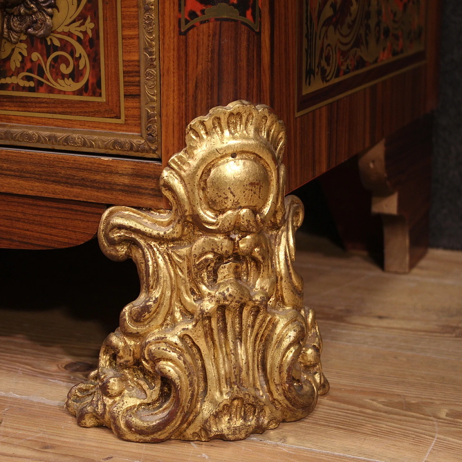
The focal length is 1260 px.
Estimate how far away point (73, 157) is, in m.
1.087
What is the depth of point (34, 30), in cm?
107.8
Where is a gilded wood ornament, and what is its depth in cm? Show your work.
Location: (209, 295)
Endpoints: (182, 438), (247, 103)
Size in the image = sqrt((247 - 182)^2 + (438 - 103)^2) = 341 px
True size ≈ 29.0 cm
Depth = focal length * true size / size in the image = 1260 * 29.0 / 341 = 107.2 cm
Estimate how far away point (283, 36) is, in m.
1.081
